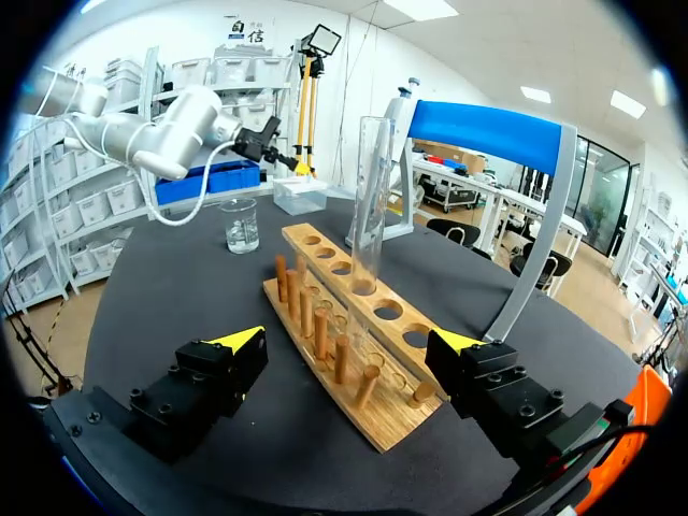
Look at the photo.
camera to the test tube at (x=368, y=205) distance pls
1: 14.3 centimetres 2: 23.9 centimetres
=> 1
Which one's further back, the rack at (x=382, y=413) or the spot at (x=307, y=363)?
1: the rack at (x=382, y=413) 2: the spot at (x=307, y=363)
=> 2
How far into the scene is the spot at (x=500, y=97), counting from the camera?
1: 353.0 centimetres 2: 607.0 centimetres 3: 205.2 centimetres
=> 1
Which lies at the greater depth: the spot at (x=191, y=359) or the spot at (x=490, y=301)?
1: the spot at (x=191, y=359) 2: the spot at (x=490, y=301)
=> 2
